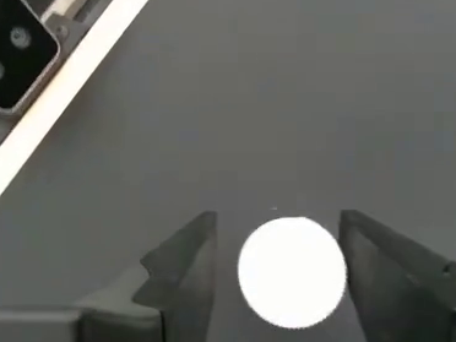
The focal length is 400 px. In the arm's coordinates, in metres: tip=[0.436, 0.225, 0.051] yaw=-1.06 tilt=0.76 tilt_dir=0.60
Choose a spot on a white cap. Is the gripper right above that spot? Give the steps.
White cap: pixel (292, 272)
Where the gripper would land: (278, 226)
Offset right in the image ≈ 0.003 m
Offset up in the image ≈ -0.013 m
Image right, in the arm's axes = (cos(yaw), sin(yaw)) = (cos(-1.06), sin(-1.06)) = (0.489, -0.872)
Image up, in the arm's axes = (-sin(yaw), cos(yaw)) = (0.872, 0.489)
Move = offset right × image right + offset up × image up = 0.003 × (0.489, -0.872) + (-0.013) × (0.872, 0.489) = (-0.010, -0.009) m
New position = tip + move = (0.436, 0.225) + (-0.010, -0.009) = (0.426, 0.216) m
Length of the move = √((-0.010)² + (-0.009)²) = 0.013 m
Lined up (within 0.02 m)? 0.013 < 0.02, so yes
